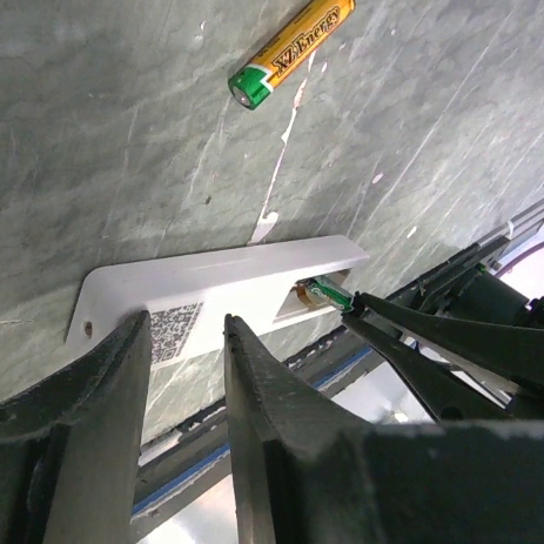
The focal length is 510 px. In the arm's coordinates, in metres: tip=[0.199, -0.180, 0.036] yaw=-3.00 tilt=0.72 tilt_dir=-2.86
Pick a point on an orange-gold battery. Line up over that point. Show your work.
Orange-gold battery: pixel (289, 49)
Spot straight below the gripper: (164, 304)
Error right in the image: about 0.052 m
Error up in the image: about 0.061 m
Image right, in the arm's axes = (cos(yaw), sin(yaw)) = (cos(-3.00), sin(-3.00)) = (-0.990, -0.141)
Image up, in the arm's axes = (-sin(yaw), cos(yaw)) = (0.141, -0.990)
Move = error right * image right + error up * image up = 0.052 * (-0.990, -0.141) + 0.061 * (0.141, -0.990) = (-0.043, -0.068) m
New position = tip + move = (0.199, -0.180) + (-0.043, -0.068) = (0.156, -0.248) m
Length of the move = sqrt((-0.043)^2 + (-0.068)^2) = 0.080 m
Lined up before the move (within 0.02 m)? 0.080 >= 0.02, so no
